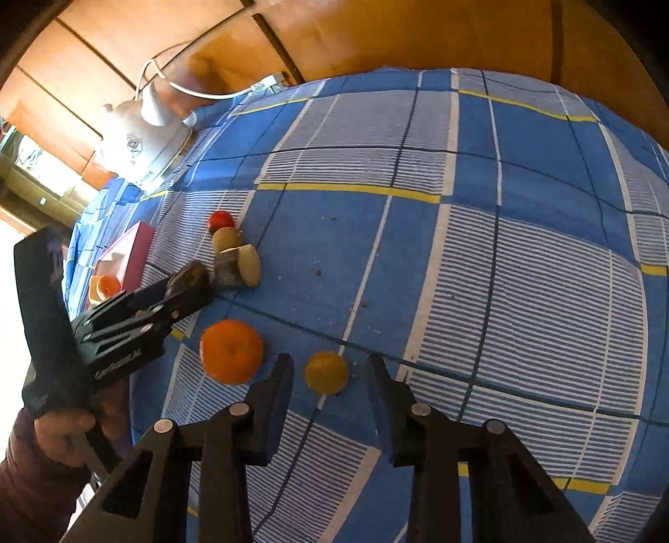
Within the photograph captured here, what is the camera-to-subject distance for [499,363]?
110 millimetres

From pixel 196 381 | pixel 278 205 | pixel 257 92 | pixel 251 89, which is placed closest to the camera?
pixel 196 381

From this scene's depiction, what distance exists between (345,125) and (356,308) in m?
0.182

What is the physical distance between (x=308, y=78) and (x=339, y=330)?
15.24 inches

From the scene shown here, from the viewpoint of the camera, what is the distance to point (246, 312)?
0.181m

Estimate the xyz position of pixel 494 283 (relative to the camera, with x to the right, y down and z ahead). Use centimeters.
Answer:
(9.4, -0.5, 12.5)

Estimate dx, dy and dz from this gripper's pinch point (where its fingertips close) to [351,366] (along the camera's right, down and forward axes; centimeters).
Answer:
(1.2, 0.6, 1.3)

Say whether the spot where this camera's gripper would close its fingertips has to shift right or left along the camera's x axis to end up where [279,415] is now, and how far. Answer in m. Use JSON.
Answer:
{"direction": "left", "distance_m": 0.019}

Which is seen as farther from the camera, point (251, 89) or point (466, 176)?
point (251, 89)

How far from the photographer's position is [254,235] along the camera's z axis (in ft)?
0.671

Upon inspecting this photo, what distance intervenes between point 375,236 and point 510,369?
4.57 inches

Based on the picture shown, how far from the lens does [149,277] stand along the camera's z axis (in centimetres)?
22.7

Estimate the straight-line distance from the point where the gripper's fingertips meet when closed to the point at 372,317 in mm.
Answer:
37

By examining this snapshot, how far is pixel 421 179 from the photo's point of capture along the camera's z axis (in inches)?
6.40

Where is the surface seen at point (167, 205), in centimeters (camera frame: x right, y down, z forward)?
(-21.0, -11.3, 27.3)

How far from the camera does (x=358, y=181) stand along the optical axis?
182mm

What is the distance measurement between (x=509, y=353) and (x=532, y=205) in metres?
0.101

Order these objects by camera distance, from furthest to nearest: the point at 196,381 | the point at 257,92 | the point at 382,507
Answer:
the point at 257,92, the point at 196,381, the point at 382,507

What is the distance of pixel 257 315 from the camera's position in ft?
0.581

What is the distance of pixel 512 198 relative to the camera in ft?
0.434

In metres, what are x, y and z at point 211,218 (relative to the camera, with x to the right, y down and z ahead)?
(-0.104, -0.065, 0.204)

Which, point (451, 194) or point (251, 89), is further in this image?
point (251, 89)

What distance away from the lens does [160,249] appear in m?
0.241

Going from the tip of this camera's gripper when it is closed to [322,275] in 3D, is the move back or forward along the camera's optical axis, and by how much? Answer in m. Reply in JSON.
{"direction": "forward", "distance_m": 0.039}

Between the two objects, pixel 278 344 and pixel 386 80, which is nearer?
pixel 278 344

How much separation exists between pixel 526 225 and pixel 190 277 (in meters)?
0.242

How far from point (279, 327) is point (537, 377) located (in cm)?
16.2
